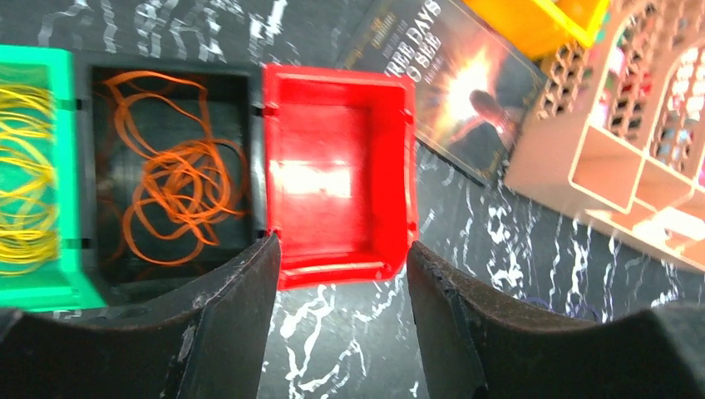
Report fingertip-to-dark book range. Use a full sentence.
Right now, the dark book is 30.1 centimeters from the gripper tips.
